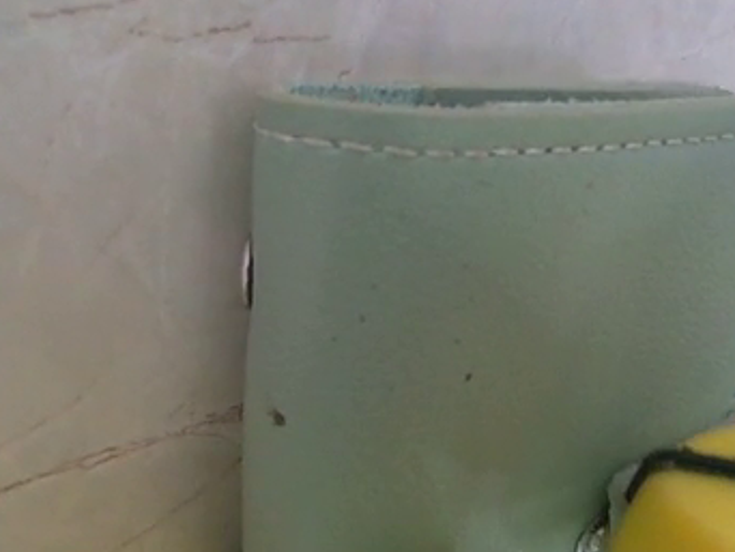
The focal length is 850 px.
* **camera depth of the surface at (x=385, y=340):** 70 millimeters
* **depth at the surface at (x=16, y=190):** 63 millimeters
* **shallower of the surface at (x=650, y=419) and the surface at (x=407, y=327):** The surface at (x=407, y=327)
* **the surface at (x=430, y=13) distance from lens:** 83 millimeters
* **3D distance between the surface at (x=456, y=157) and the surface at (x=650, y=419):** 47 millimeters
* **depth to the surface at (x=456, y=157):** 67 millimeters
